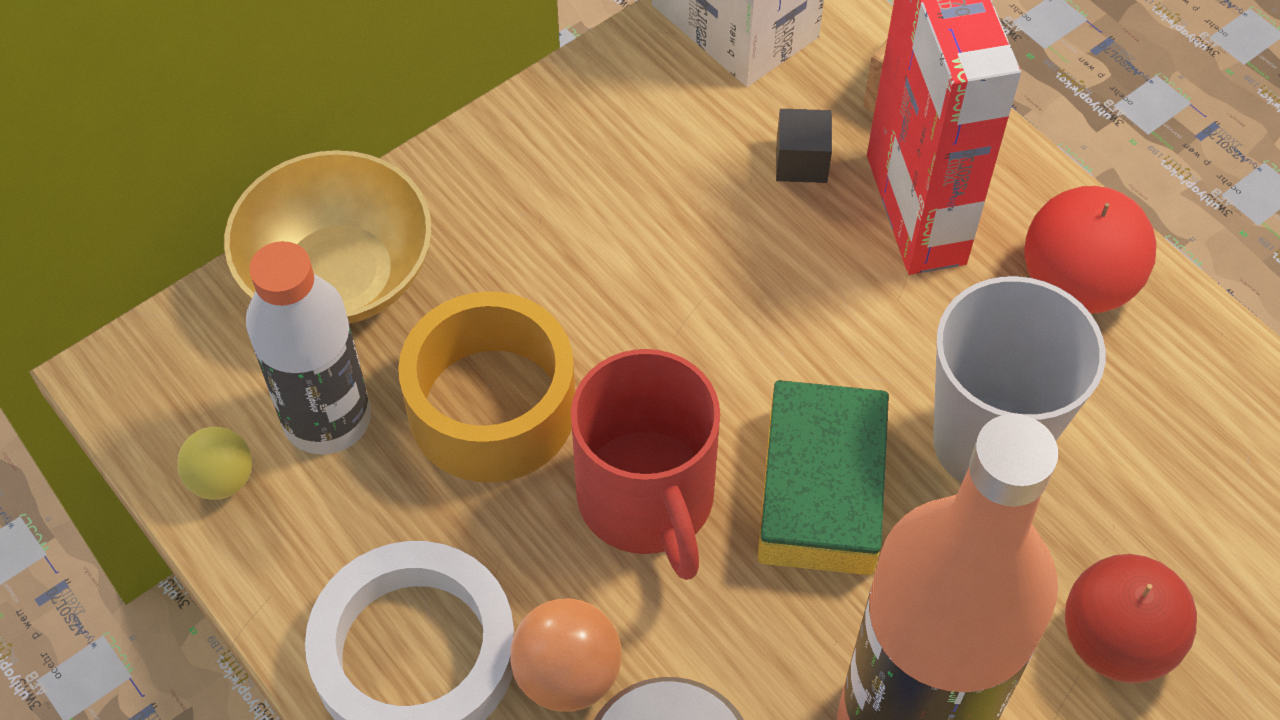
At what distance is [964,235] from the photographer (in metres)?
1.030

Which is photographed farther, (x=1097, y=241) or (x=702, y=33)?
(x=702, y=33)

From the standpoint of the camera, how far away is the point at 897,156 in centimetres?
103.1

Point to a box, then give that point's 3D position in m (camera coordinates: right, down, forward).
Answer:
[940,125], at (0.159, -0.124, 0.937)

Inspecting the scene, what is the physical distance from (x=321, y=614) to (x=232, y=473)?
96mm

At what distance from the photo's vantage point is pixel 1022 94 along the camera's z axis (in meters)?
2.220

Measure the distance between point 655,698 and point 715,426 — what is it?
0.458ft

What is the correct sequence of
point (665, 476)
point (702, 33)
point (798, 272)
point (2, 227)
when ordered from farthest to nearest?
1. point (2, 227)
2. point (702, 33)
3. point (798, 272)
4. point (665, 476)

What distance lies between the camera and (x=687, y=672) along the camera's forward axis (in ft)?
3.043

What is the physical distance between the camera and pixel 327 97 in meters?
1.501

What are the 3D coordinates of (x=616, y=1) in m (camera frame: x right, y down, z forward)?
(-0.030, -0.465, 2.299)

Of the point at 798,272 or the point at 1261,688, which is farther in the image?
the point at 798,272

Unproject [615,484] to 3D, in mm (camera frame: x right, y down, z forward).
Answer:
(-12, 63, 898)

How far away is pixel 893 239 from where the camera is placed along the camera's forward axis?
106.9 centimetres

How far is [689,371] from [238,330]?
0.935ft

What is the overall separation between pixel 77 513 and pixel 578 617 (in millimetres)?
949

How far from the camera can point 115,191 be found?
1.409 m

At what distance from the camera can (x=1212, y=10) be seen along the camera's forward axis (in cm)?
229.1
